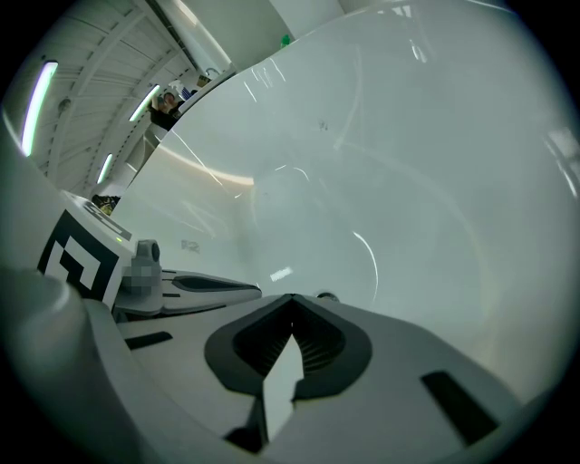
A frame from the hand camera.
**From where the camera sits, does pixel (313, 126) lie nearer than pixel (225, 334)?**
nope

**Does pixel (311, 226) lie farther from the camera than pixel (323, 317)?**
yep

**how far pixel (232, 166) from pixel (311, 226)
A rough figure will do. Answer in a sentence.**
That's roughly 57 cm.

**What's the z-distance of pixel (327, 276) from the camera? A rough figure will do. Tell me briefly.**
Around 32 cm.

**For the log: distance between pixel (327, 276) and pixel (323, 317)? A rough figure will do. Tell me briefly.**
Straight line: 27 cm.

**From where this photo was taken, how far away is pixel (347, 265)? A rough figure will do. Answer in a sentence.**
The camera is 30 cm from pixel (347, 265).

